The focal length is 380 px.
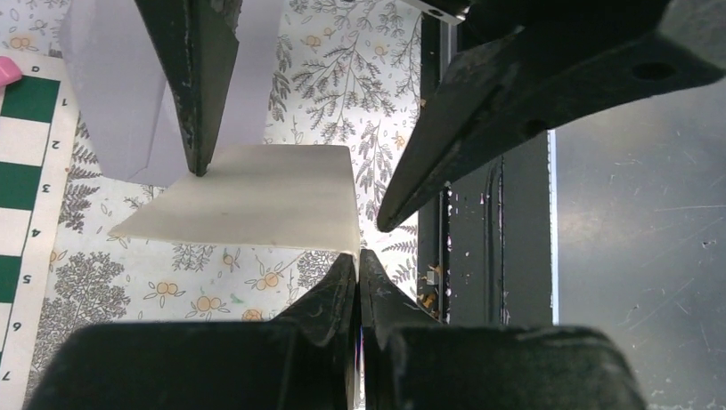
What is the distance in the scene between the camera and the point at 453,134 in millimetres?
116

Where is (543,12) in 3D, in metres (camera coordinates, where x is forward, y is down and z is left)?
(0.095, -0.048, -0.045)

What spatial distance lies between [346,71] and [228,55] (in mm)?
266

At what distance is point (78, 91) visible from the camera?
0.312 m

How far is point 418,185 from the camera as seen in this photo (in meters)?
0.134

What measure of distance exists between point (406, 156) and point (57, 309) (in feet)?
1.063

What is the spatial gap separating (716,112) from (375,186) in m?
0.465

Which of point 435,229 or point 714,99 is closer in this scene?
point 435,229

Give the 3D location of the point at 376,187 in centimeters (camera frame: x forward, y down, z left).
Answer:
(37.8, -1.7, -1.3)

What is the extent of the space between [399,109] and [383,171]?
67mm

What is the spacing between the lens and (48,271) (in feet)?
1.011

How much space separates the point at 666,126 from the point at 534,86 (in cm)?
50.7

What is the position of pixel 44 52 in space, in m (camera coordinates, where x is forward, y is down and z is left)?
(0.325, -0.130, 0.270)

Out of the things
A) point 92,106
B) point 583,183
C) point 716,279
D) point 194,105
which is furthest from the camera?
point 716,279

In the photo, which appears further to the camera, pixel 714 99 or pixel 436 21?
pixel 714 99

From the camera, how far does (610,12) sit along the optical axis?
7.4 cm

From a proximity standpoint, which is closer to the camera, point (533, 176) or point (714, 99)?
point (533, 176)

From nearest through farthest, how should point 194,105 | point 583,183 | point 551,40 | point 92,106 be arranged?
point 551,40, point 194,105, point 92,106, point 583,183

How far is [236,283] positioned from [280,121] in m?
0.155

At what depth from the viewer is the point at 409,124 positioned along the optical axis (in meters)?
0.392

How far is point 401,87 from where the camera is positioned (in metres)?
0.394

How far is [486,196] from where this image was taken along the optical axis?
1.316ft

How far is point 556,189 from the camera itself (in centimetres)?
42.0
